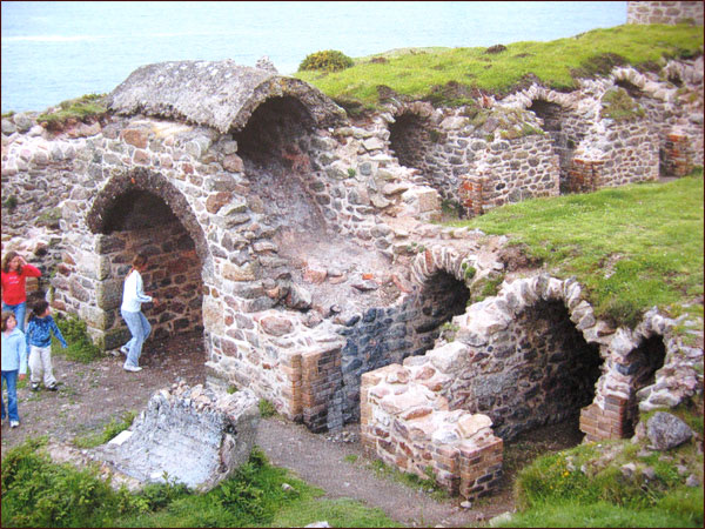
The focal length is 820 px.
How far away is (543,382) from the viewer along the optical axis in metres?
9.82

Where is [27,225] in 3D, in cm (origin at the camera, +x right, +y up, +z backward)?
(-575, 70, -1447)

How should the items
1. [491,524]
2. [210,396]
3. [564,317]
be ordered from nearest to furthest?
1. [491,524]
2. [210,396]
3. [564,317]

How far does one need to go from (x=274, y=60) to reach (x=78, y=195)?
4.77 meters

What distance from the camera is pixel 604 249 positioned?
30.0ft

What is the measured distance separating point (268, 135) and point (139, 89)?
6.27 ft

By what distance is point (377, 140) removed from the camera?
39.5ft

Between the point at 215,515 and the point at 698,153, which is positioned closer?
the point at 215,515

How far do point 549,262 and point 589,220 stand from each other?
1.67 meters

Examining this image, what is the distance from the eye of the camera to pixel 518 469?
8.65 m

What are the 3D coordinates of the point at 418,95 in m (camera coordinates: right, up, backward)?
(1.24, 3.16, -15.31)

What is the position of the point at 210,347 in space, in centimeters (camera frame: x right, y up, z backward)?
(-190, -111, -1098)

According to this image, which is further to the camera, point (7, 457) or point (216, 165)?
point (216, 165)

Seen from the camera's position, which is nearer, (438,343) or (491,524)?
(491,524)

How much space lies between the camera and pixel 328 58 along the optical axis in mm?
17281

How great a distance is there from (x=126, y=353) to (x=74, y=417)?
2.10 meters

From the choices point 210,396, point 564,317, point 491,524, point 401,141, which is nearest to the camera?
point 491,524

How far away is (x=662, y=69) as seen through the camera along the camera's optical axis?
1795 centimetres

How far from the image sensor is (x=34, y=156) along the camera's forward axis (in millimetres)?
14406

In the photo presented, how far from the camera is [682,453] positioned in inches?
266

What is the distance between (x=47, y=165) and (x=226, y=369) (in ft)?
20.3

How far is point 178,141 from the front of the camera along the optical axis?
34.3ft

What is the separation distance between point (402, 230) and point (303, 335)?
7.20 feet
